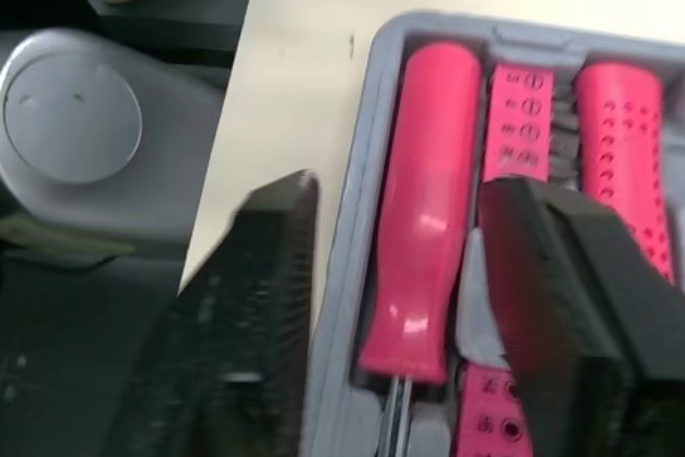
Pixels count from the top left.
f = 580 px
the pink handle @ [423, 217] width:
2.0 centimetres
